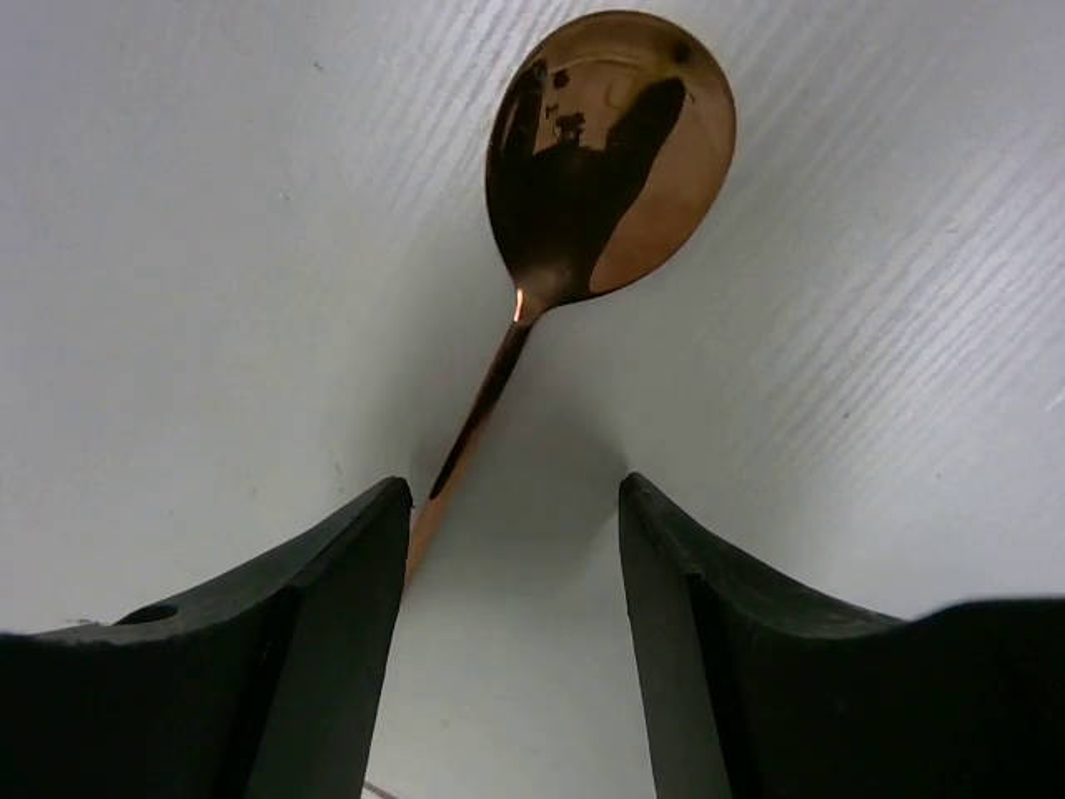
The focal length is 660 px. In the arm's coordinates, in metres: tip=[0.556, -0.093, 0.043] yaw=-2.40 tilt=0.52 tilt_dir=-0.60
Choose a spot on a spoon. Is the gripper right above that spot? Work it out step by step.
Spoon: at (611, 145)
Going straight down, the gripper lands at: (518, 472)
Offset right in the picture ≈ 0.020 m
Offset up in the picture ≈ 0.072 m
Picture right, in the arm's axes = (cos(yaw), sin(yaw)) = (cos(-2.40), sin(-2.40)) = (-0.737, -0.675)
Picture up, in the arm's axes = (-sin(yaw), cos(yaw)) = (0.675, -0.737)
Move = offset right × picture right + offset up × picture up = 0.020 × (-0.737, -0.675) + 0.072 × (0.675, -0.737) = (0.034, -0.067) m
Target = tip + move = (0.556, -0.093) + (0.034, -0.067) = (0.590, -0.160) m
Length of the move = √(0.034² + (-0.067)²) = 0.075 m
Lined up (within 0.02 m)? 0.075 ≥ 0.02, so no
